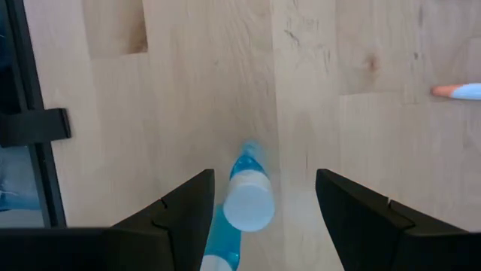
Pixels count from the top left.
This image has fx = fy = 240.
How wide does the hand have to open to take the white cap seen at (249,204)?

23mm.

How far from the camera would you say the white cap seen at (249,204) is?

113mm.

